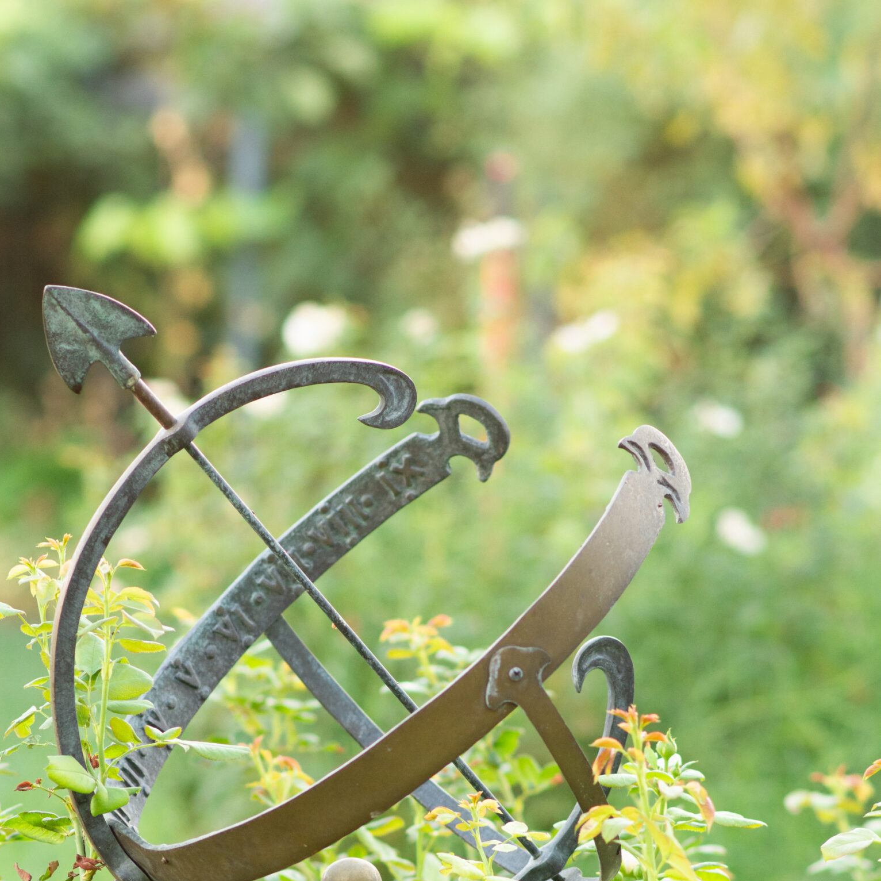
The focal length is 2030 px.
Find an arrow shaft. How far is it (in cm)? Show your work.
Pixel: (300, 574)
Edge pixels: (115, 349), (534, 852)
Apparent size = √((534 - 115)² + (852 - 349)²) = 655 px
Actual size ≈ 39.2 cm
Depth = focal length × actual size / apparent size = 2030 × 39.2 / 655 = 121.5 cm
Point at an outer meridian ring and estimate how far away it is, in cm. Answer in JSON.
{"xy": [96, 549], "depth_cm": 113.5}
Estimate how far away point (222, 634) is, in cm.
134.7
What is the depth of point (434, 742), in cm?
106.2
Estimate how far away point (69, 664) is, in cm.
113.2
